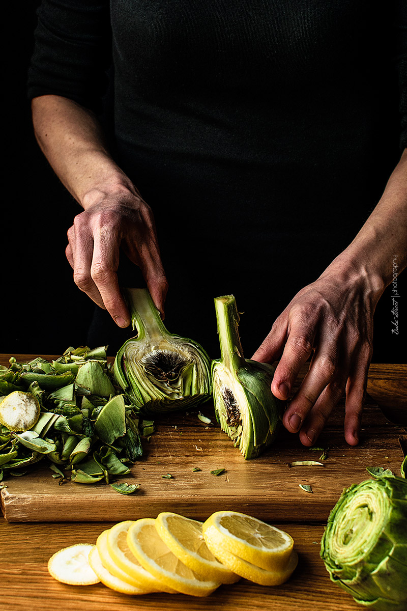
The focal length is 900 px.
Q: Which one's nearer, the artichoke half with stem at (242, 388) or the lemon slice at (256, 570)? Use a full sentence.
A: Of the artichoke half with stem at (242, 388) and the lemon slice at (256, 570), the shallower in depth is the lemon slice.
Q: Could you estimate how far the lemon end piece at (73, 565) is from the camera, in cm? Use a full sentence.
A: From where the picture was taken, the lemon end piece at (73, 565) is about 64.2 centimetres away.
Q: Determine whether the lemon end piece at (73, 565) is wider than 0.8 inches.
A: yes
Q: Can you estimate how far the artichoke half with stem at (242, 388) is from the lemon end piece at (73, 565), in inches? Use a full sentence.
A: Measured in 3D, the distance from the lemon end piece at (73, 565) to the artichoke half with stem at (242, 388) is 8.9 inches.
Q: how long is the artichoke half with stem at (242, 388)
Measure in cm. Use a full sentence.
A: The estimated length of the artichoke half with stem at (242, 388) is 14.4 centimetres.
